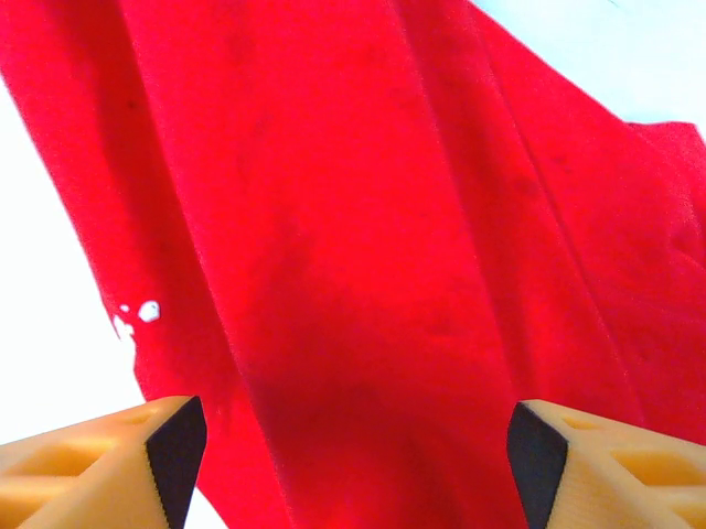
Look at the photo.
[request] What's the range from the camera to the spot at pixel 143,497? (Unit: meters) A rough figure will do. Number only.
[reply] 0.07
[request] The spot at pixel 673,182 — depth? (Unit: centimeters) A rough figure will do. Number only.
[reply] 17
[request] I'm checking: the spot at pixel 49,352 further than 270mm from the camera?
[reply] No
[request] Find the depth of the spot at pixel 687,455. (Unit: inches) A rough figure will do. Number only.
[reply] 3
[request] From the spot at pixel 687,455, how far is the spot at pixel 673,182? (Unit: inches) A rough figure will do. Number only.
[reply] 6
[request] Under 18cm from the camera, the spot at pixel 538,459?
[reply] Yes
